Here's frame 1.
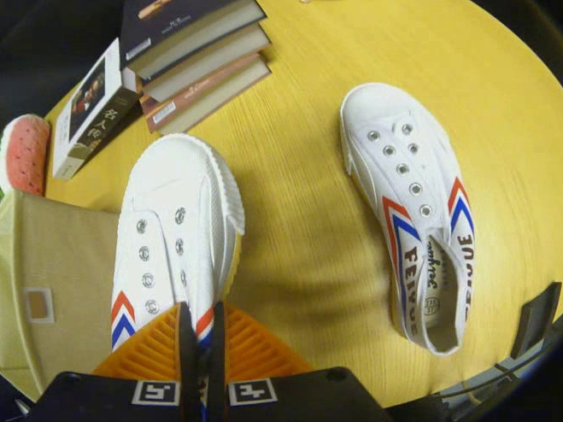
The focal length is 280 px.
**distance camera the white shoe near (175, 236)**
~0.146 m

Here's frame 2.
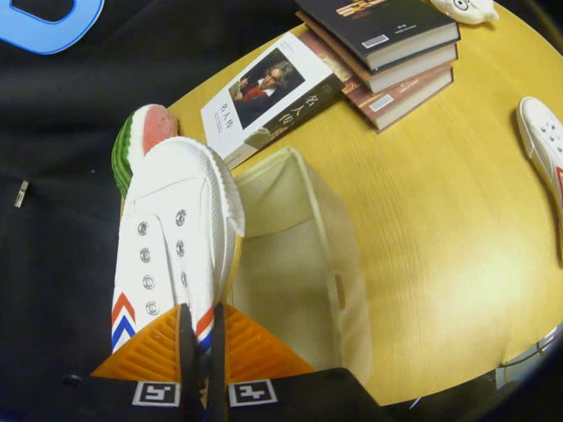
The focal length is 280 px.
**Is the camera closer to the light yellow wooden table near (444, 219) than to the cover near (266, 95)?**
Yes

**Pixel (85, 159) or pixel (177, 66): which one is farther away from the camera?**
Pixel (85, 159)

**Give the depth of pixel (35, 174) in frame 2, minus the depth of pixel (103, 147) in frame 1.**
0.307 m

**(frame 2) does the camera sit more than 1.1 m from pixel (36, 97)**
No

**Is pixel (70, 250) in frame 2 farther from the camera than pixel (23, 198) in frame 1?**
Yes

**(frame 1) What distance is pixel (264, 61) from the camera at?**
~0.294 m

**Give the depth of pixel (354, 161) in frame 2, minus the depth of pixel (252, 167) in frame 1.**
0.090 m

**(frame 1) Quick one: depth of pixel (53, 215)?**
~0.216 m

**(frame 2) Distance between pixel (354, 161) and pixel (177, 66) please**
~0.571 m

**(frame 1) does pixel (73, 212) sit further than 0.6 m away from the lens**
No

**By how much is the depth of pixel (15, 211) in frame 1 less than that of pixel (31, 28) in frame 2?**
0.146 m

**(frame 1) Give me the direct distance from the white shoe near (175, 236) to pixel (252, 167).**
~0.173 m

